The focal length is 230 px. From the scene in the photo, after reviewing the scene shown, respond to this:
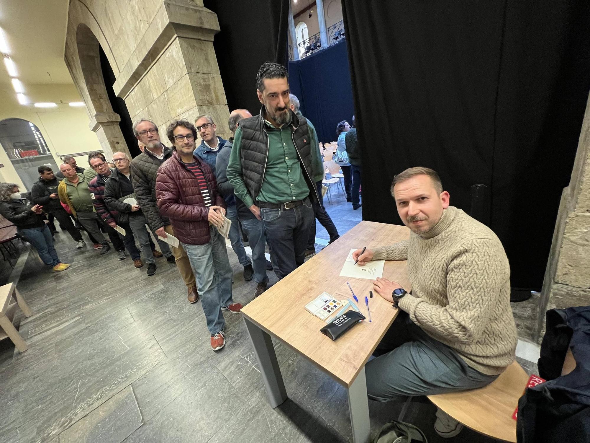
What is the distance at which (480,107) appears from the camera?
64.2 inches

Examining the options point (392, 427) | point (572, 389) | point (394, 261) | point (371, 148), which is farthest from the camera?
point (371, 148)

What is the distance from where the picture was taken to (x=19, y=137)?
9.72 m

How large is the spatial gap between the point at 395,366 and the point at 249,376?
1.04 metres

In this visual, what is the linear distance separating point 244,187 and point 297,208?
432mm

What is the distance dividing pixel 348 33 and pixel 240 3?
1581mm

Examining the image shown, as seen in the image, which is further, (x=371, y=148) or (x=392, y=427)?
(x=371, y=148)

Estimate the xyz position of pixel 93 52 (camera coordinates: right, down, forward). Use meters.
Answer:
(-5.12, -4.29, 5.93)

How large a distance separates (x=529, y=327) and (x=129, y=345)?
3.14 meters

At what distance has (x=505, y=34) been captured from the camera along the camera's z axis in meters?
1.44

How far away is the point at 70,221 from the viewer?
4.75 meters

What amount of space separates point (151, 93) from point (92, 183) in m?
1.71

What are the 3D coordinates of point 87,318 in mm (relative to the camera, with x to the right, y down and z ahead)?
(-2256, 1050, 2533)

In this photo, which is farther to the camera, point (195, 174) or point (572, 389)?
point (195, 174)

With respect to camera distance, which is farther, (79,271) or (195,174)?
(79,271)

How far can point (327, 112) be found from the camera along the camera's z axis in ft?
24.7

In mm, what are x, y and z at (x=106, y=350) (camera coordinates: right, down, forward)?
(-1643, 1127, 2035)

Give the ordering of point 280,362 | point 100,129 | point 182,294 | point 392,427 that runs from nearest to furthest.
point 392,427 → point 280,362 → point 182,294 → point 100,129

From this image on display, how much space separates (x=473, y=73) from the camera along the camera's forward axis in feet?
5.24

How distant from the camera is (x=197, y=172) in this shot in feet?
5.65

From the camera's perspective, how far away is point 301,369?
1590mm

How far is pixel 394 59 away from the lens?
1849 mm

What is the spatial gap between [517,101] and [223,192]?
2.18 meters
